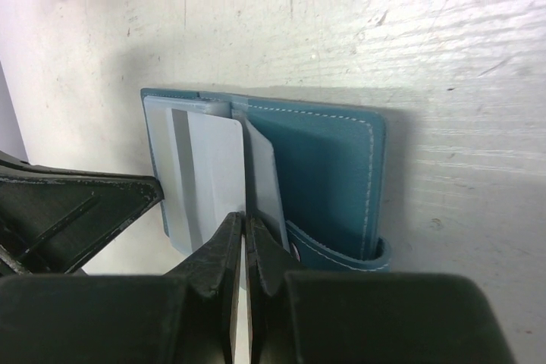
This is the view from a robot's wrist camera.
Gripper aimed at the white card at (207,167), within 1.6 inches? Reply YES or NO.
YES.
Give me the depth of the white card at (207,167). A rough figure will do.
~6 inches.
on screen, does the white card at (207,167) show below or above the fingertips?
Above.
